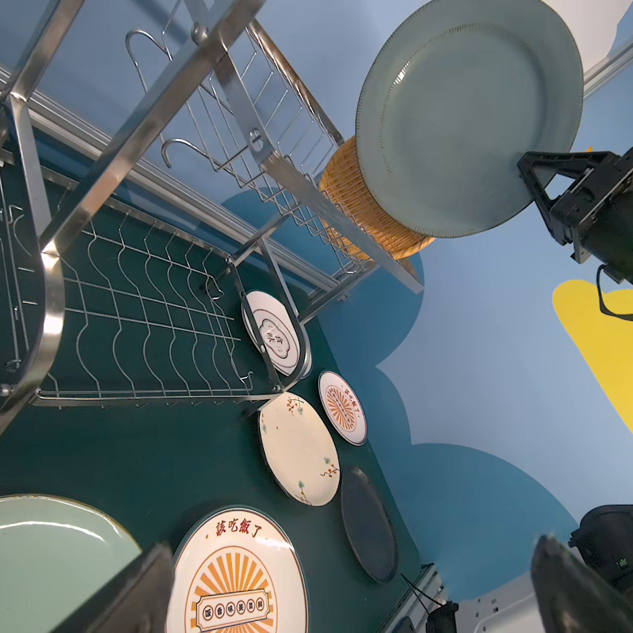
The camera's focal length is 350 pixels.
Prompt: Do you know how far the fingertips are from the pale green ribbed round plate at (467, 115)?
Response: 38.6 cm

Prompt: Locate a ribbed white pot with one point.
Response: not in the image

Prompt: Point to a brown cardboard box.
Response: not found

